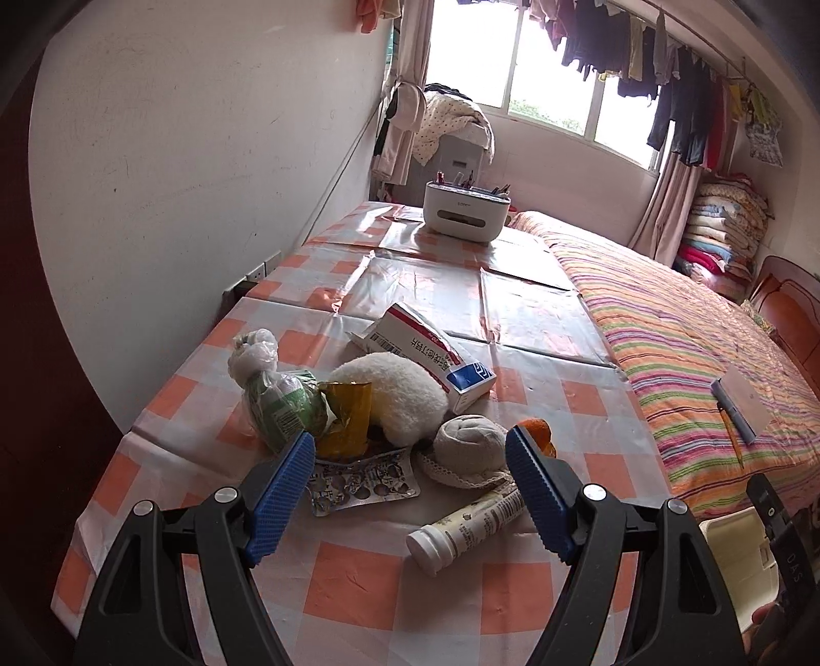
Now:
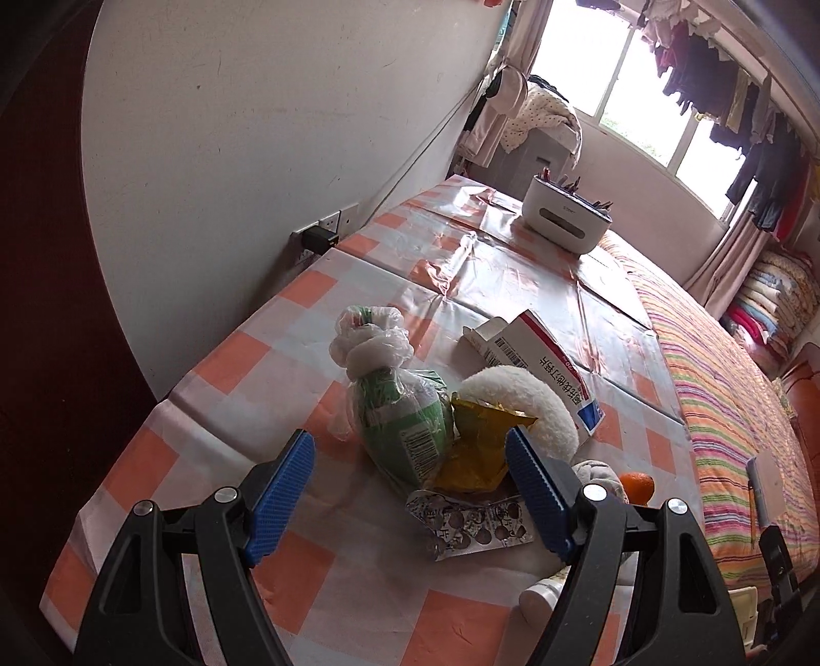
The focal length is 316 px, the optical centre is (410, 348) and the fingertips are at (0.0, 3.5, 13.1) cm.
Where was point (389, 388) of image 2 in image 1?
[259, 385]
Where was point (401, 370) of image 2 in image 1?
[270, 371]
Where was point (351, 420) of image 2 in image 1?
[248, 418]
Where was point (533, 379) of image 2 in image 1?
[393, 358]
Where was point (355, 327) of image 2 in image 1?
[237, 348]
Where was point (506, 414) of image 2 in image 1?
[358, 388]
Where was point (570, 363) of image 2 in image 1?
[437, 338]
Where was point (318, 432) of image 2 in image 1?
[231, 432]
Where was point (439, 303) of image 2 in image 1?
[330, 319]
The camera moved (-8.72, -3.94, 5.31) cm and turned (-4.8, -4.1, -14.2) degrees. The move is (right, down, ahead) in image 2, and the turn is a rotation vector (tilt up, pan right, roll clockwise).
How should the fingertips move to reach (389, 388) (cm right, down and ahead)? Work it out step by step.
Same point in image 1: (259, 385)
Lens distortion: too large to triangulate
Estimated depth ≈ 17.4 cm
Right of the camera = (x - centre x) × depth / focal length = (389 - 410) × 17.4 / 316 = -1.2 cm
Down from the camera = (y - centre y) × depth / focal length = (388 - 348) × 17.4 / 316 = 2.2 cm
Offset = (right, down, depth) - fingertips = (-1.2, 2.2, 17.4) - (0.0, 3.5, 13.1) = (-1.2, -1.3, 4.3) cm
If I closed now, would that point be between the fingertips? no
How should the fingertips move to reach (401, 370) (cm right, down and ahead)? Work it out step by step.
Same point in image 1: (270, 371)
Lens distortion: too large to triangulate
Estimated depth ≈ 18.4 cm
Right of the camera = (x - centre x) × depth / focal length = (401 - 410) × 18.4 / 316 = -0.5 cm
Down from the camera = (y - centre y) × depth / focal length = (370 - 348) × 18.4 / 316 = 1.3 cm
Offset = (right, down, depth) - fingertips = (-0.5, 1.3, 18.4) - (0.0, 3.5, 13.1) = (-0.5, -2.2, 5.3) cm
If I closed now, would that point be between the fingertips? no
